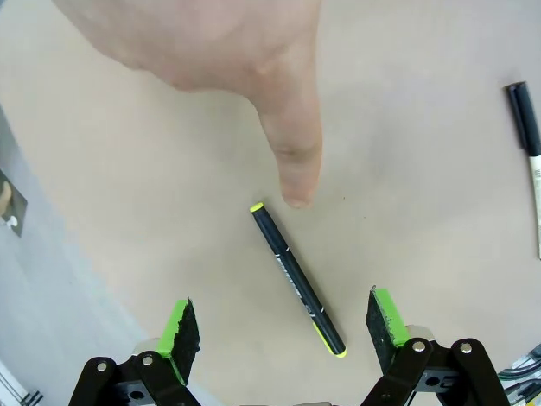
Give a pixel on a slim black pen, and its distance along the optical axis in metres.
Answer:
[298,278], 0.200 metres

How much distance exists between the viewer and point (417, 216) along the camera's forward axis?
7.33 inches

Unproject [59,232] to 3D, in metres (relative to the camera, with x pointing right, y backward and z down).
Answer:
(-1.066, -1.323, 0.148)

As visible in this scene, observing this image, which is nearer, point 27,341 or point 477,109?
point 477,109

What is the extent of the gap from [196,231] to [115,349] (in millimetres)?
1739

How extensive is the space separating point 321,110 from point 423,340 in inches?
5.39

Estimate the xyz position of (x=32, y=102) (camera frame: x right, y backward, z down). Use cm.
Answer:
(-20.8, -20.6, -8.9)

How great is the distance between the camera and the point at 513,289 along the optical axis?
0.188 m

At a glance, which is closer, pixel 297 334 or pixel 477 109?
pixel 477 109

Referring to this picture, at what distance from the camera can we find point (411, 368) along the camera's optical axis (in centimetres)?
7.8

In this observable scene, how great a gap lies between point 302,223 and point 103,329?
1723 millimetres

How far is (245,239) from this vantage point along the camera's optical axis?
0.682 feet

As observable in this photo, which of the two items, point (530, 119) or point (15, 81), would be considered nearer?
point (530, 119)

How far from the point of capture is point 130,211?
0.216m

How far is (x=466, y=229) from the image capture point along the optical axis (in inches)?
7.21

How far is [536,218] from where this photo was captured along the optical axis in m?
0.172

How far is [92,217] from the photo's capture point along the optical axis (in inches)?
8.82

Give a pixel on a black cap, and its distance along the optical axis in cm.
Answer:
[525,121], 15.1 cm

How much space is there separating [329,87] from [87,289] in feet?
5.420
